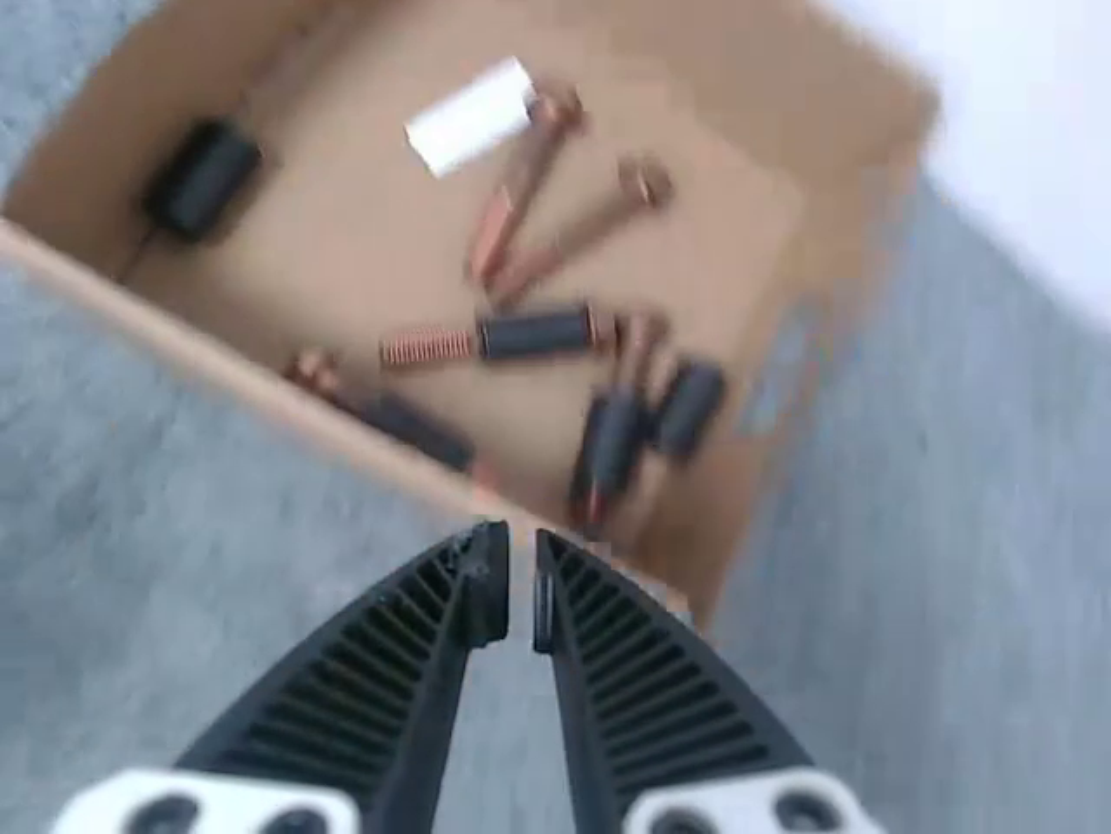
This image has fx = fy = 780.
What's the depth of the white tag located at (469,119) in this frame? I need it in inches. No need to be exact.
Roughly 11 inches

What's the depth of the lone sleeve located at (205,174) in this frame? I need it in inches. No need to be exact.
Roughly 9 inches

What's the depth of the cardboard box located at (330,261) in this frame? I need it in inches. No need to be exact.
Roughly 10 inches

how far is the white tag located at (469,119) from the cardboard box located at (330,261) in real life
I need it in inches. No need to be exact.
Roughly 3 inches

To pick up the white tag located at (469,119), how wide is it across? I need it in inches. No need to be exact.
Roughly 1 inch

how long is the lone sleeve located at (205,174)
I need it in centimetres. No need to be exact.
Roughly 4 centimetres

